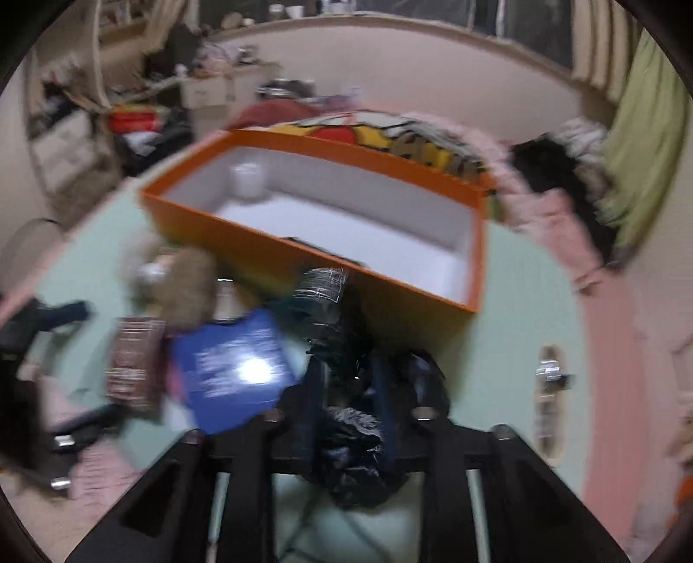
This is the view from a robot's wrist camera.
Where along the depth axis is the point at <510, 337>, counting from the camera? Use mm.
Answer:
187 millimeters
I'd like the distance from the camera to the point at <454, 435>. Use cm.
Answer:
6.3 centimeters
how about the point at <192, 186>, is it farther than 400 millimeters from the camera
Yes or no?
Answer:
no
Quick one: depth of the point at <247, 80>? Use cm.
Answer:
114.2 centimeters
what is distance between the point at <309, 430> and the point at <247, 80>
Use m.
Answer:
1.800 meters
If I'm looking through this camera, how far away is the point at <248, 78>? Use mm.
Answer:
1129 millimeters
